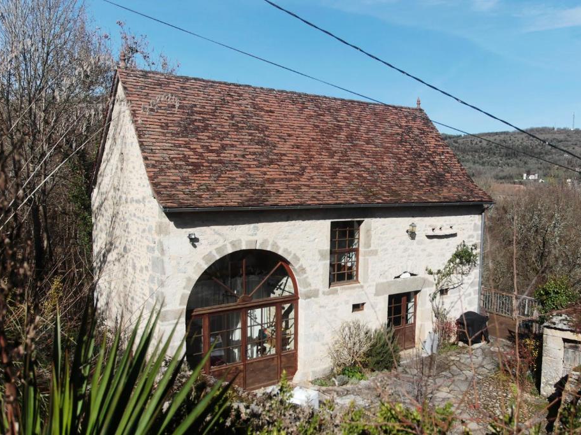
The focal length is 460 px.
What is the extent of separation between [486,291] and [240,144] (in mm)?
11779

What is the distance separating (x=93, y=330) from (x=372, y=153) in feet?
31.0

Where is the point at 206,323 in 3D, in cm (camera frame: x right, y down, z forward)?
(-167, 211, 907)

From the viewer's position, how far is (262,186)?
9436mm

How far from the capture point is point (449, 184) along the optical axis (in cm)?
1249

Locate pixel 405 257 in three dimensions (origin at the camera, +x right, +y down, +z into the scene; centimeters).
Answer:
(288, 100, 1144)

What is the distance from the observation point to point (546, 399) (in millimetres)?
9606

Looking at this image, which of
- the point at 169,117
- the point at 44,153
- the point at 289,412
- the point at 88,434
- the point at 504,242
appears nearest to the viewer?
the point at 88,434

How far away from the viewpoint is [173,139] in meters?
9.33

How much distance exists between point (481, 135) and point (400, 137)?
159 ft

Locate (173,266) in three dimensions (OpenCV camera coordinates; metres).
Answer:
(-2.16, 0.90, 8.43)

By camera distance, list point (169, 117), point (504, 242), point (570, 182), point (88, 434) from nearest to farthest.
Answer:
point (88, 434) → point (169, 117) → point (504, 242) → point (570, 182)

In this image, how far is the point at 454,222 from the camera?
12.3m

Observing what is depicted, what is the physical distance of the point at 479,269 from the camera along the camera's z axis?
1288 cm

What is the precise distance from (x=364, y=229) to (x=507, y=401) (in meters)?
4.62

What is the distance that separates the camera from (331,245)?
10.5m

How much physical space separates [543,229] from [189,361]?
55.5 feet

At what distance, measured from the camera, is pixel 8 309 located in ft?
20.0

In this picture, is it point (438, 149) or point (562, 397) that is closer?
point (562, 397)

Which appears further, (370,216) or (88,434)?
(370,216)

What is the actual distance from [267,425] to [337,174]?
6956 mm

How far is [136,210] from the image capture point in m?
9.31

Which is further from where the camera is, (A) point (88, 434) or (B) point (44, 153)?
(B) point (44, 153)
